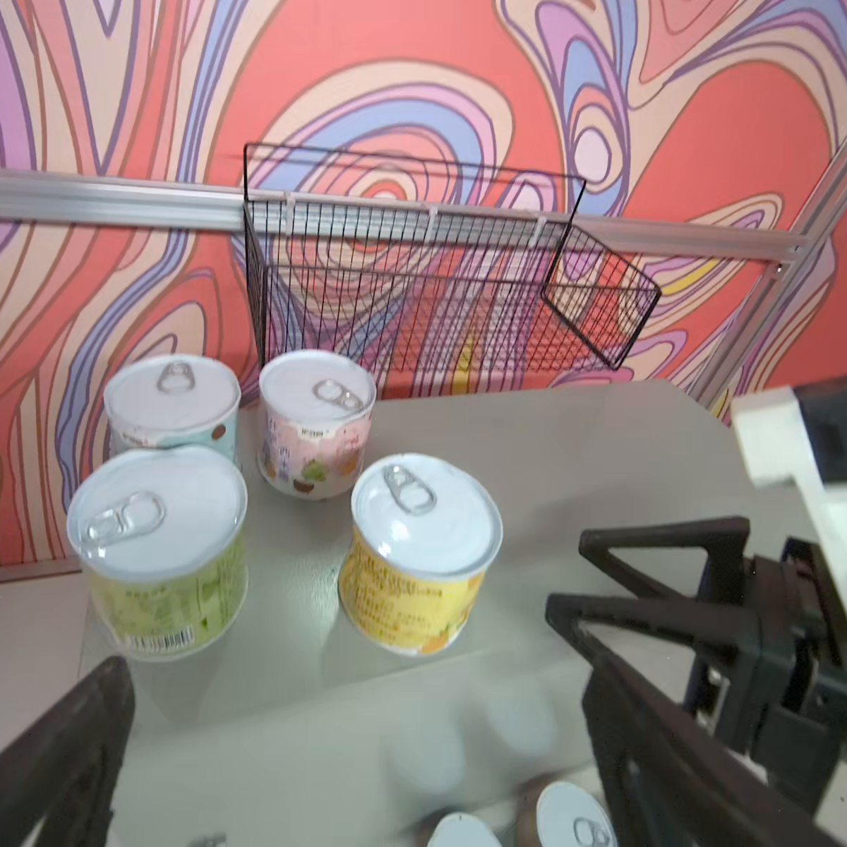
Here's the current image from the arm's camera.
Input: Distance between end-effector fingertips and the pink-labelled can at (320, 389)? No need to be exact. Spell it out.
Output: Twenty-two centimetres.
